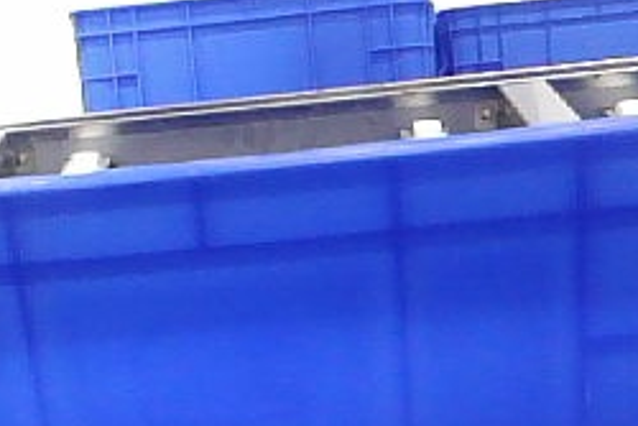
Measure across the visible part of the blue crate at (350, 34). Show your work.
Actual size ≈ 41.6 cm
Opposite edges: (79, 61), (432, 25)
Apparent size = √((432 - 79)² + (61 - 25)²) = 355 px
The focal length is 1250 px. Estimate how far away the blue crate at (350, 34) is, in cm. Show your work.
Depth = focal length × actual size / apparent size = 1250 × 41.6 / 355 = 146.5 cm
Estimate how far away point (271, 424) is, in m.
0.478
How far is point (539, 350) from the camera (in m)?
0.462
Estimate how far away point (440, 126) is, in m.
1.096
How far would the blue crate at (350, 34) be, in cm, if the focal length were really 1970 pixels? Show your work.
Depth = focal length × actual size / apparent size = 1970 × 41.6 / 355 = 230.9 cm
